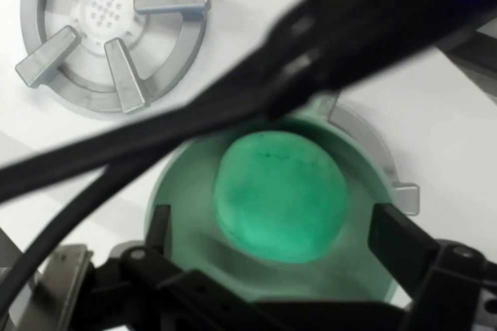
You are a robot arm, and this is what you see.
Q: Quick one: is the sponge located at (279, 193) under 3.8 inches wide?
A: yes
